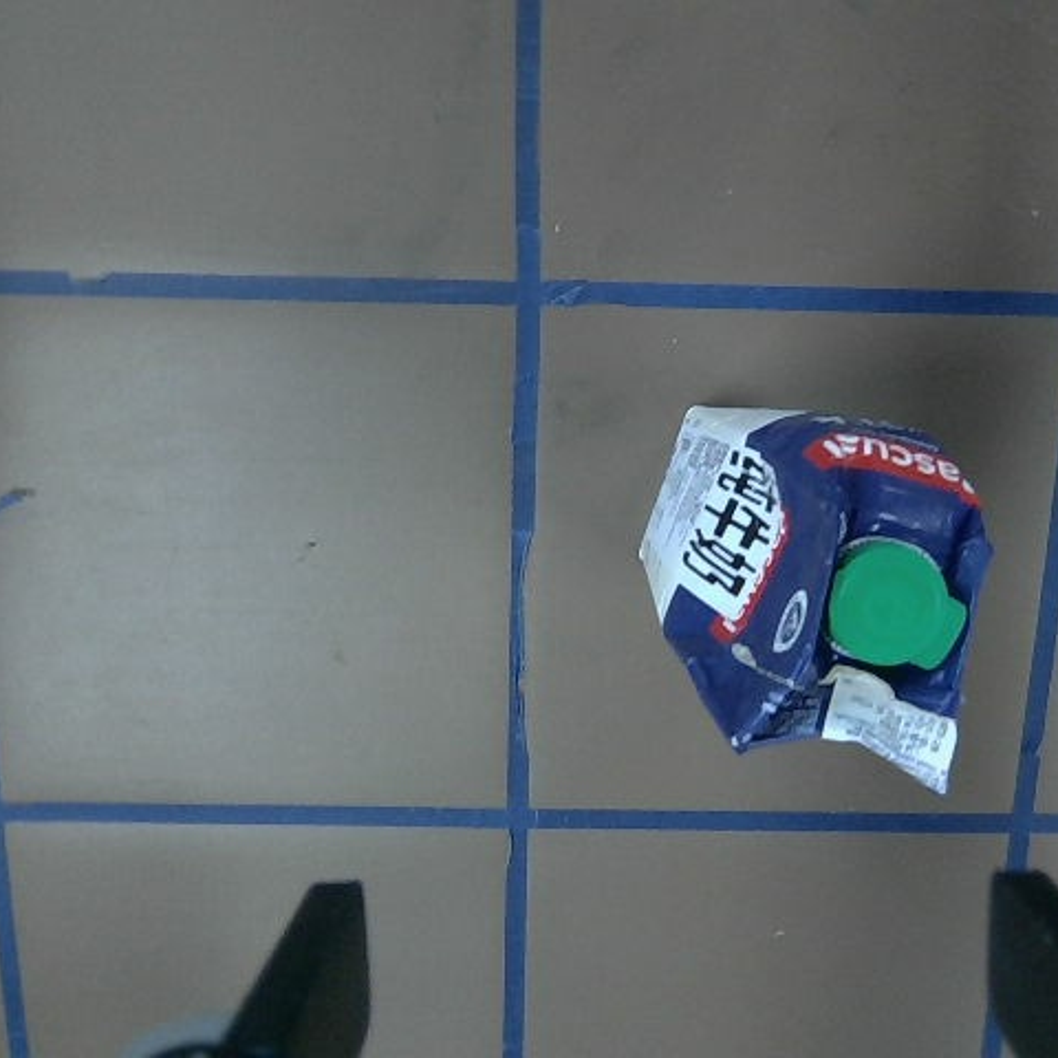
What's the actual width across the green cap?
Around 1.4 inches across.
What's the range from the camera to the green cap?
The green cap sits about 10.2 inches away.
